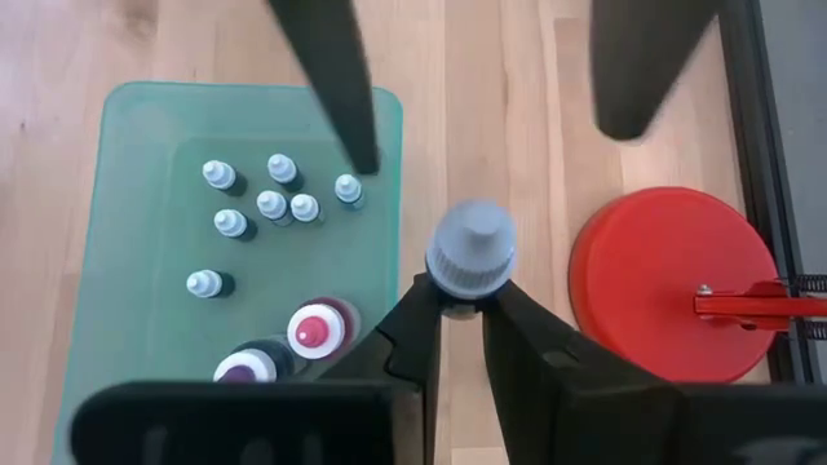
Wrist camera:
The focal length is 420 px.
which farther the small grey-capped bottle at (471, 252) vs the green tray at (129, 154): the green tray
